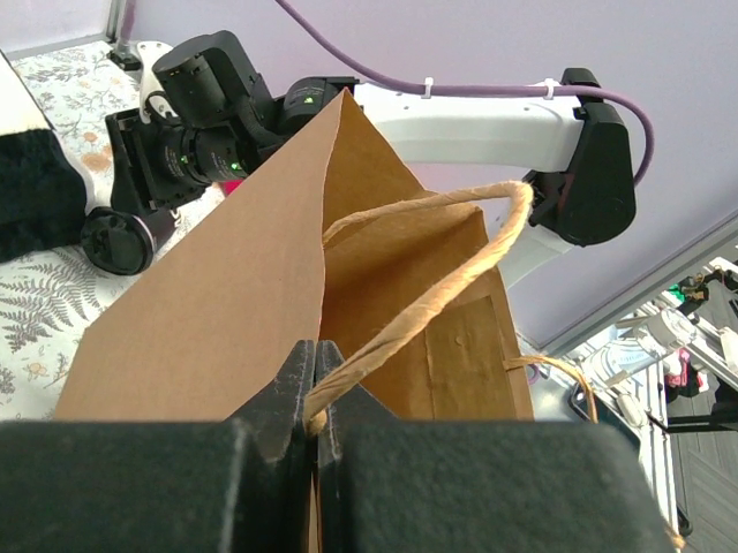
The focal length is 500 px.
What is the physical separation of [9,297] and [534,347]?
0.84 meters

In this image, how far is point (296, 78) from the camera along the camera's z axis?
2.806 feet

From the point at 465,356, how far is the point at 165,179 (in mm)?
349

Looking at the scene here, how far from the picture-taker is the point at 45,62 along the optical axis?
76.4 centimetres

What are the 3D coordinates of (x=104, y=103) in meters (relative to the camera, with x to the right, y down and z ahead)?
(-0.434, -0.284, 0.774)

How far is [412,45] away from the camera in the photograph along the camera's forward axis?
0.76 meters

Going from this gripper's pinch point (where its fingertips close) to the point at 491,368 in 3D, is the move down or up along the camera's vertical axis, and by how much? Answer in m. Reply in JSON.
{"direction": "down", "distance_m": 0.024}

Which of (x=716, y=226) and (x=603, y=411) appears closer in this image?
(x=716, y=226)

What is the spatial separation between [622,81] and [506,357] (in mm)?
603

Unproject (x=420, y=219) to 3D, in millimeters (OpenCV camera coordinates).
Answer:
(27, -31, 272)

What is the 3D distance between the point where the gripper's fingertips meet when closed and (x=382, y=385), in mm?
130

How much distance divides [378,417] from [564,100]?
1.289 ft

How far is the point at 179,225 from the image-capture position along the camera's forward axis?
2.282 feet

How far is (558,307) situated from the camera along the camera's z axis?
2.960 feet

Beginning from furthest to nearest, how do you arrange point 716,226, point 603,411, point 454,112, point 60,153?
point 603,411, point 716,226, point 60,153, point 454,112

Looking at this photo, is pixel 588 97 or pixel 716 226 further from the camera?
pixel 716 226

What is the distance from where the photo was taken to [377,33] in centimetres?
77.1

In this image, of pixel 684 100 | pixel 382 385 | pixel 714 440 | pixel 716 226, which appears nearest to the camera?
pixel 382 385

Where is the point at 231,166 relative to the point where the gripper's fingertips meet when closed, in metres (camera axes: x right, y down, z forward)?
(-0.104, -0.115, 0.271)

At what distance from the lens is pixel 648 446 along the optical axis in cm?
94.0

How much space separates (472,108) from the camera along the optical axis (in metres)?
0.40

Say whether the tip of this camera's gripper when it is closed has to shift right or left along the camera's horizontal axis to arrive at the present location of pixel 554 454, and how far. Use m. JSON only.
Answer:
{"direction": "right", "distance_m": 0.028}

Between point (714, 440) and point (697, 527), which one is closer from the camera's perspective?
point (697, 527)

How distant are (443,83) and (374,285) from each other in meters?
0.57

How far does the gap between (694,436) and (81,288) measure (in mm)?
2982

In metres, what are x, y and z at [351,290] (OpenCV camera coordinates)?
(-0.012, 0.009, 0.311)

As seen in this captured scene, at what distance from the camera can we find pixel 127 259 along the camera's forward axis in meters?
0.57
